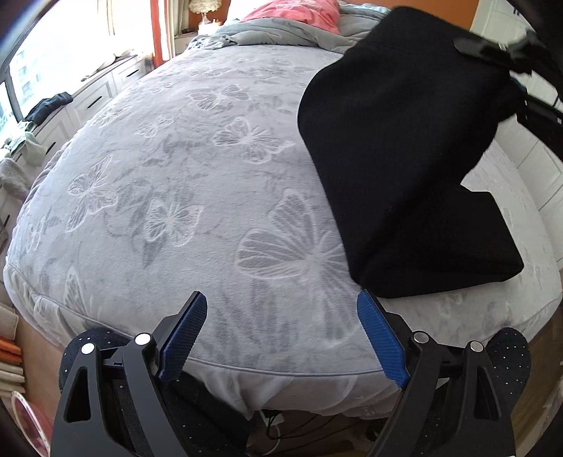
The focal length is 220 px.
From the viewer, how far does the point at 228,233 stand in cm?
21.4

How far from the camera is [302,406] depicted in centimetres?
16.8

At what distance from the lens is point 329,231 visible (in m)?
0.232

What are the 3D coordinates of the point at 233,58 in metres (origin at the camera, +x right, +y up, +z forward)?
(-0.168, 0.599, 0.539)

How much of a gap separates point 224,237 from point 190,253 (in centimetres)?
3.8

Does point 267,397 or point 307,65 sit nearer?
point 267,397

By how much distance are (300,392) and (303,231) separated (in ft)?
0.528

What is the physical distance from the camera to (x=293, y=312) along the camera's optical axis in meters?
0.184

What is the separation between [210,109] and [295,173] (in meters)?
0.216

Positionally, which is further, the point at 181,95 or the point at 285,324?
the point at 181,95

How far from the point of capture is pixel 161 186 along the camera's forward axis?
233 mm

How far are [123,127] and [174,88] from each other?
174mm

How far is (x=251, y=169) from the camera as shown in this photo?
10.33 inches

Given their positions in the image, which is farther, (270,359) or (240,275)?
(240,275)

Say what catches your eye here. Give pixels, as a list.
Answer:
- pants [405,148]

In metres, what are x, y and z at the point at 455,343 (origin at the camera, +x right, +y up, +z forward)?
(0.208, -0.129, 0.177)

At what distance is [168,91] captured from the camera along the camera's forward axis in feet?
1.222

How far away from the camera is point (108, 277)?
16.9cm
